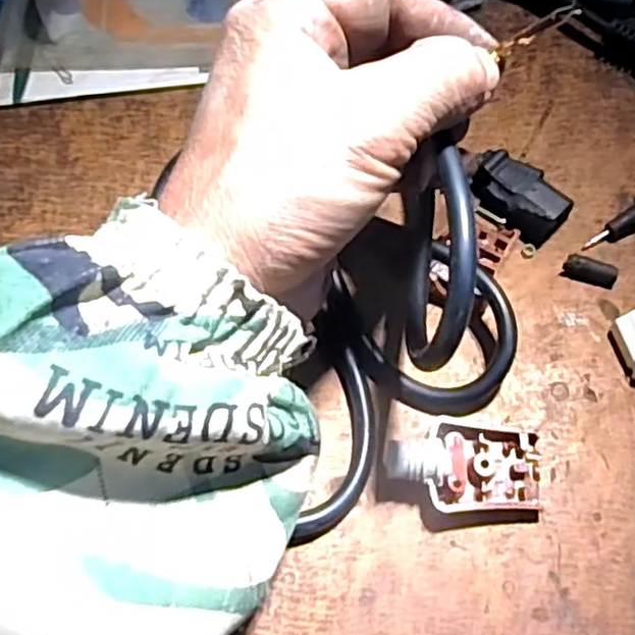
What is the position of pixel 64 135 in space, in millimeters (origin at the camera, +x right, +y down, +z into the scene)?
(-120, -88, 343)

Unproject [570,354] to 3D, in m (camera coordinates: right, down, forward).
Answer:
(0.099, 0.014, 0.272)

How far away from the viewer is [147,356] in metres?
0.173

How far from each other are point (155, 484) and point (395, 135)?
0.367ft

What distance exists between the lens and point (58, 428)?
0.554ft

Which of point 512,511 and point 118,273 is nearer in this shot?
point 118,273

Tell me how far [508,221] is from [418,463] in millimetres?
113

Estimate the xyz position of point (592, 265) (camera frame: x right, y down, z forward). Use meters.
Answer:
(0.113, -0.021, 0.280)

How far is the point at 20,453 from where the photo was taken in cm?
18.0

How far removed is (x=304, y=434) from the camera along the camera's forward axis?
0.207 m

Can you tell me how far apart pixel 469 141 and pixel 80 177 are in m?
0.181

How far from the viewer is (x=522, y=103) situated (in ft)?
1.073

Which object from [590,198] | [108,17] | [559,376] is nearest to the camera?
[559,376]

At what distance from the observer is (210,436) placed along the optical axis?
0.597 feet

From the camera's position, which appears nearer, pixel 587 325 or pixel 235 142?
pixel 235 142

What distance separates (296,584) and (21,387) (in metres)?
0.125

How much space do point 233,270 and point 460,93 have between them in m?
0.078

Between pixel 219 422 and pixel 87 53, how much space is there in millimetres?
257

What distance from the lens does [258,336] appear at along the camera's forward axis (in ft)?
0.649

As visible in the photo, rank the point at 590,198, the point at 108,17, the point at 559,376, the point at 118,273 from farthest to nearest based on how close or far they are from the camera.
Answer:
the point at 108,17 → the point at 590,198 → the point at 559,376 → the point at 118,273

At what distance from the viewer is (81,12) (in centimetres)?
37.7

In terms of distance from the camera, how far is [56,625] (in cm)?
17.6
